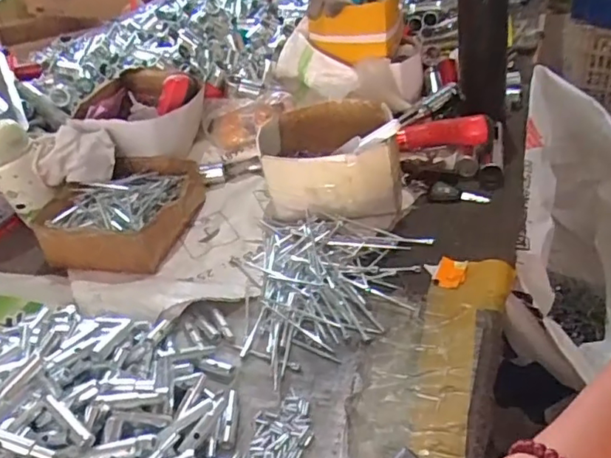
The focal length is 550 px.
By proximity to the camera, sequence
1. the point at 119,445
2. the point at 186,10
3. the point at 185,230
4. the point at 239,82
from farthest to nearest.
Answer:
1. the point at 186,10
2. the point at 239,82
3. the point at 185,230
4. the point at 119,445

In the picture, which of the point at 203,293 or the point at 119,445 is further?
the point at 203,293

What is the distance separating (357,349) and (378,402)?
61mm

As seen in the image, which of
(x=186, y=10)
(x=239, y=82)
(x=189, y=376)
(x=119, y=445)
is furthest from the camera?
(x=186, y=10)

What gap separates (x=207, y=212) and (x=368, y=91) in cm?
29.8

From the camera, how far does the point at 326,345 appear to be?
0.503m

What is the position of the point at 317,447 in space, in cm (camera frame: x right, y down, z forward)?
(0.9, 16.8, 42.2)

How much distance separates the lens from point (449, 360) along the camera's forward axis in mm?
464

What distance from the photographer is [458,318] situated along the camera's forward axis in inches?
19.77

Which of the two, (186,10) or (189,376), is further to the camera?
(186,10)

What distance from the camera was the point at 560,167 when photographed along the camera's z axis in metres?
0.871

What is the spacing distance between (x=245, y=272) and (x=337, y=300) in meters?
0.125

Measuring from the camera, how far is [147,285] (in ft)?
1.985

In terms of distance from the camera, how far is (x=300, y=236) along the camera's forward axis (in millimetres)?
623

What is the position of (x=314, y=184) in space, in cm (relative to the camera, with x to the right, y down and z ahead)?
(1.0, -5.1, 63.1)

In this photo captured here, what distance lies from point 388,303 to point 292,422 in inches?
6.14

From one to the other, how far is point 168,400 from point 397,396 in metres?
0.186

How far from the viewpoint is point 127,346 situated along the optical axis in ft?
1.595

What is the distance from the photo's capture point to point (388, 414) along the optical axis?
42.7cm

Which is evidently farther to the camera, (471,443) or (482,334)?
(482,334)

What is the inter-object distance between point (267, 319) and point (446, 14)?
91.3 centimetres

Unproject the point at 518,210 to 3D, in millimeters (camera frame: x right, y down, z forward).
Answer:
(250, -21, 639)

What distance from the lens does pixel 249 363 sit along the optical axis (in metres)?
0.506
